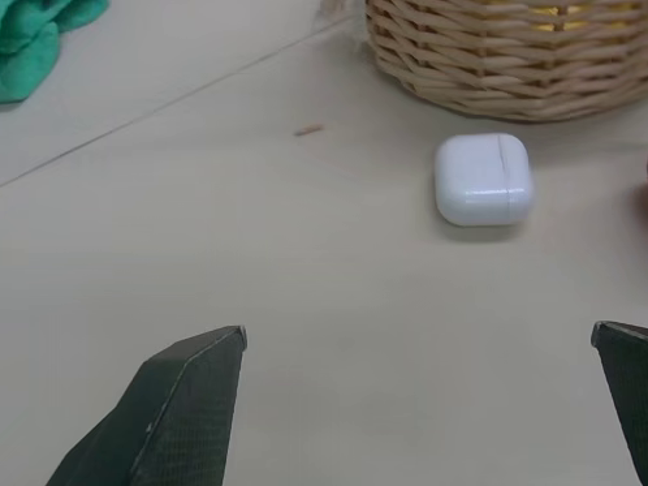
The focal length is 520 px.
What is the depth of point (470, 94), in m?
0.266
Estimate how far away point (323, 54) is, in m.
0.325
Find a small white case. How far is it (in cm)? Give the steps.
Position in the image: (482, 171)
Opposite edges: (436, 182), (531, 177)
Apparent span = √((531 − 436)² + (182 − 177)²) = 95 px
True span ≈ 4.2 cm
Depth = focal length × true span / apparent span = 520 × 4.2 / 95 = 23.0 cm
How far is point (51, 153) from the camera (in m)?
0.300
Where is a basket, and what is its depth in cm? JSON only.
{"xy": [534, 55], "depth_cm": 23.9}
